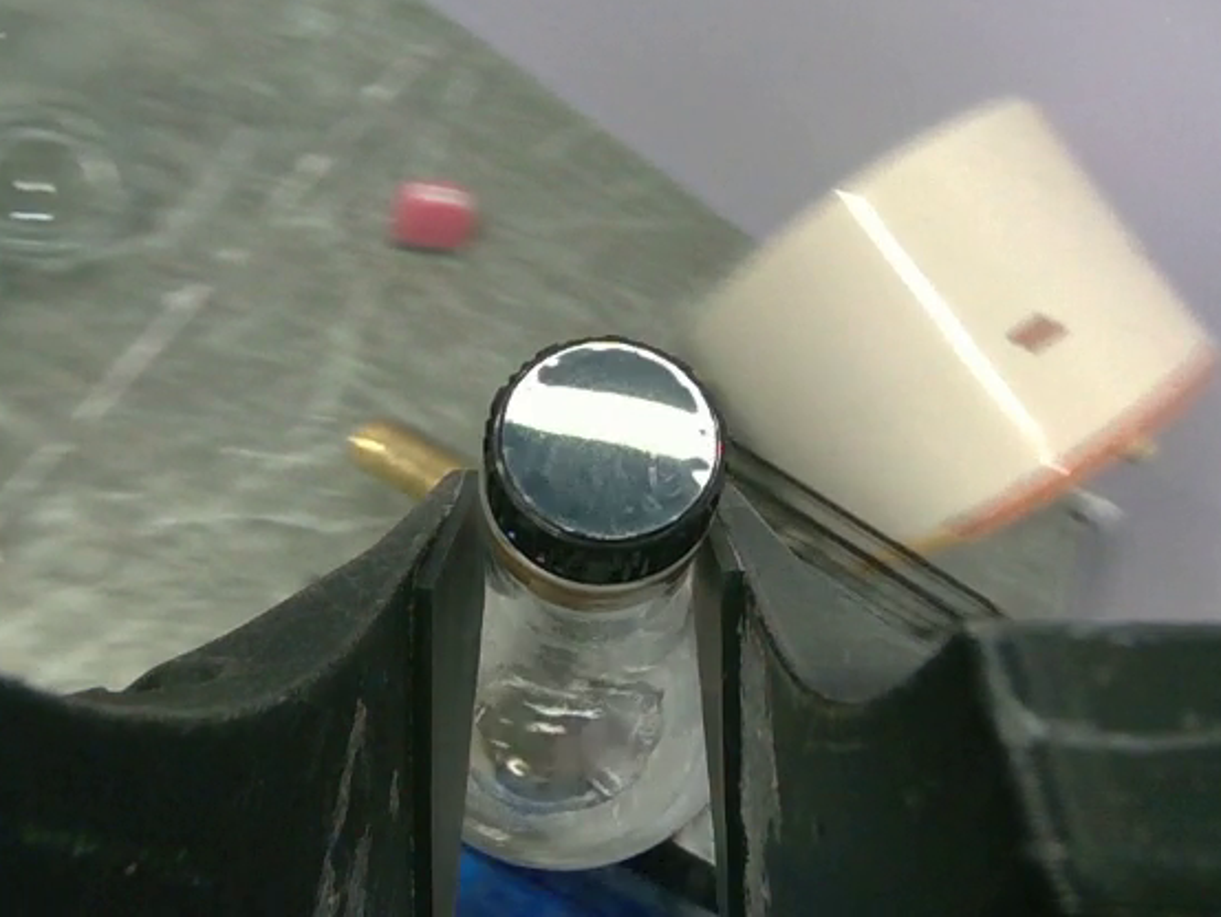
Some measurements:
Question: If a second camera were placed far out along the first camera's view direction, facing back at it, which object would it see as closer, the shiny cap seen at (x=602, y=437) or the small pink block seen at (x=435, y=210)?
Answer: the small pink block

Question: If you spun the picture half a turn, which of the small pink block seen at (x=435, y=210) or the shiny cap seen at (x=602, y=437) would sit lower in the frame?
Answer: the small pink block

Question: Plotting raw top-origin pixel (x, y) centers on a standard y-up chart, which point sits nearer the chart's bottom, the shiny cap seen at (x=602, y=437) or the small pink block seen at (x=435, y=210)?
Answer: the small pink block

